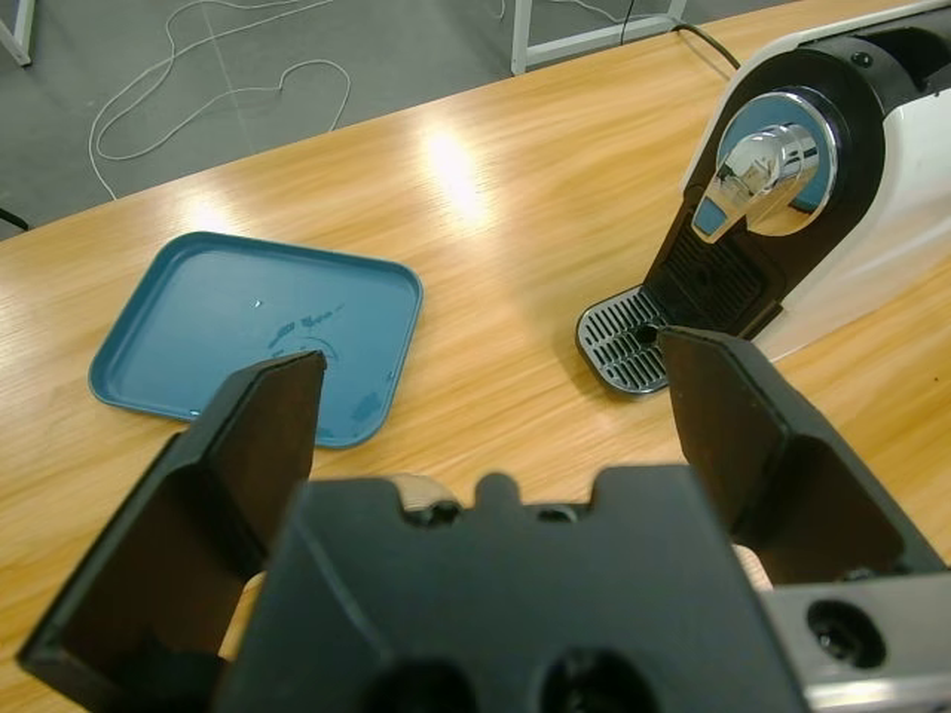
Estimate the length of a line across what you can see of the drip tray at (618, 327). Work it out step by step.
Physical span: about 8.0 cm
Opposite edges: (606, 301), (651, 391)
Span in pixels = sqrt((651 - 606)^2 + (391 - 301)^2) = 101 px
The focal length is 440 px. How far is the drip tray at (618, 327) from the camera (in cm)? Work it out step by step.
Depth = focal length * physical span / span in pixels = 440 * 8.0 / 101 = 34.9 cm
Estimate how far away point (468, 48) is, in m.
1.737
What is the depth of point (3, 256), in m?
0.398
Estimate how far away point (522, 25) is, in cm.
147.6
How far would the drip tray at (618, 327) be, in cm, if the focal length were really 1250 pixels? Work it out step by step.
Depth = focal length * physical span / span in pixels = 1250 * 8.0 / 101 = 99.0 cm
